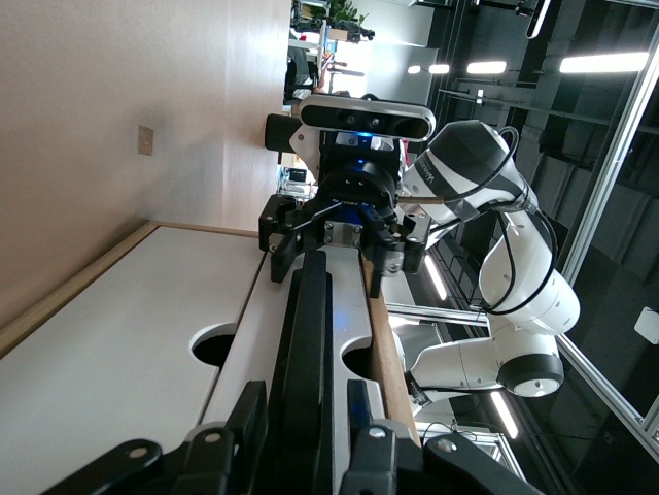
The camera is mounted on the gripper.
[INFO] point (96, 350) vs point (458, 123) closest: point (96, 350)
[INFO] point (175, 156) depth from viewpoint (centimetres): 41.4
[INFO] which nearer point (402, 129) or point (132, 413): point (132, 413)
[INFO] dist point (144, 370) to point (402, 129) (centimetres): 23.9
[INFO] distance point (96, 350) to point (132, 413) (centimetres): 5.1
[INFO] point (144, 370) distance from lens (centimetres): 19.4
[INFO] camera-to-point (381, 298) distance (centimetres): 28.3
